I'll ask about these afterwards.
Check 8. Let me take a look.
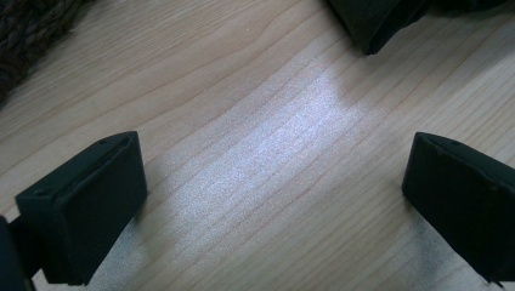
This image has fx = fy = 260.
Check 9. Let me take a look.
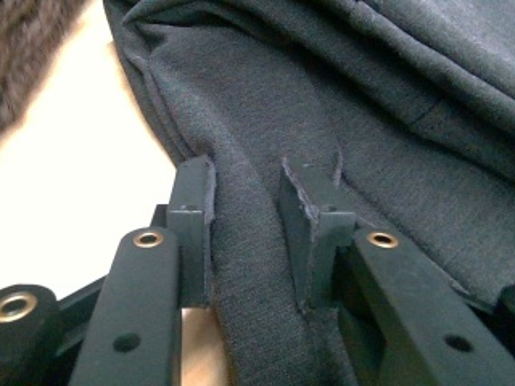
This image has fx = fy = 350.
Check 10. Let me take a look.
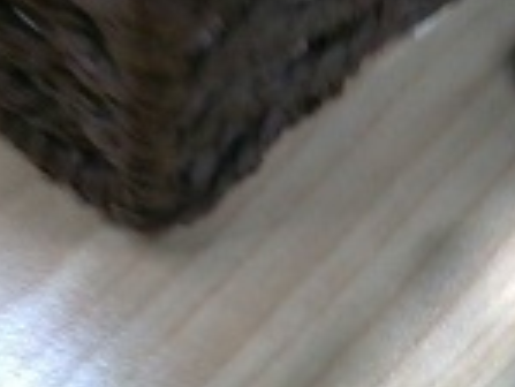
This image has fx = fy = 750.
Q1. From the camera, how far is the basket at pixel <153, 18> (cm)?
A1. around 7.6 centimeters

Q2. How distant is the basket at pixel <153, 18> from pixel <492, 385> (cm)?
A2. around 7.5 centimeters

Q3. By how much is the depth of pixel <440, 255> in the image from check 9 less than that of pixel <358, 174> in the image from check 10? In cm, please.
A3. 2.4 centimeters

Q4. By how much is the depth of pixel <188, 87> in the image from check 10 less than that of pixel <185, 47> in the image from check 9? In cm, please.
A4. 4.4 centimeters

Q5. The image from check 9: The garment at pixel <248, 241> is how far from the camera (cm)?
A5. around 9.5 centimeters

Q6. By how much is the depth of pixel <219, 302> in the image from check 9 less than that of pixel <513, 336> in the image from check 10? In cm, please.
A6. 3.1 centimeters

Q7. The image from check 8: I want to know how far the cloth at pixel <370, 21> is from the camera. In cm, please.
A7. around 10.7 centimeters

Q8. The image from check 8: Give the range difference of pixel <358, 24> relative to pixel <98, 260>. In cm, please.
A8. around 4.7 centimeters

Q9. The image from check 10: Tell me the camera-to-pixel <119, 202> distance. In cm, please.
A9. around 10.8 centimeters

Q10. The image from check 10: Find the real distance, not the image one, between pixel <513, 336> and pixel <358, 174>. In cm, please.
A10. around 3.4 centimeters

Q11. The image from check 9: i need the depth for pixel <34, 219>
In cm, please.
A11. around 11.1 centimeters

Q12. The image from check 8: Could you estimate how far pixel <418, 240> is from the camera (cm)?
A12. around 9.5 centimeters

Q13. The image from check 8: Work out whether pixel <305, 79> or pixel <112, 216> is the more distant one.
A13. pixel <305, 79>

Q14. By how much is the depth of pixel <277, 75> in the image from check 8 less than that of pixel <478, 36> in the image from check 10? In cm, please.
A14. 2.6 centimeters

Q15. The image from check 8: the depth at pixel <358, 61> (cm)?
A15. around 12.3 centimeters

